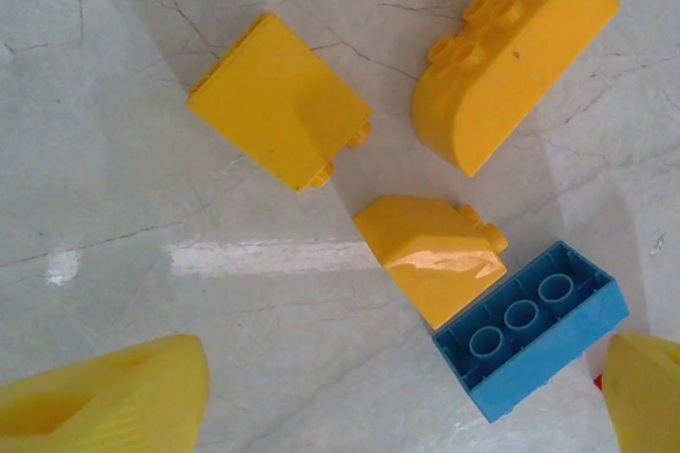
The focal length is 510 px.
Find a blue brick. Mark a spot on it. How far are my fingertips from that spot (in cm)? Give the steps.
Where the fingertips would meet: pixel (406, 361), depth ≈ 9.3 cm
Blue brick: pixel (517, 336), depth ≈ 18.1 cm
Forward = object depth − fingertip depth = 18.1 − 9.3 = 8.8 cm
Right of the fingertips ≈ 4.0 cm
Down from the fingertips ≈ 2.5 cm
Total distance = √(forward² + right² + down²) = √(8.8² + 4.0² + 2.5²) = 10.0 cm
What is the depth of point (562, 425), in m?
0.238
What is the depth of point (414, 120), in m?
0.161
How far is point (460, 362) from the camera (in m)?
0.185
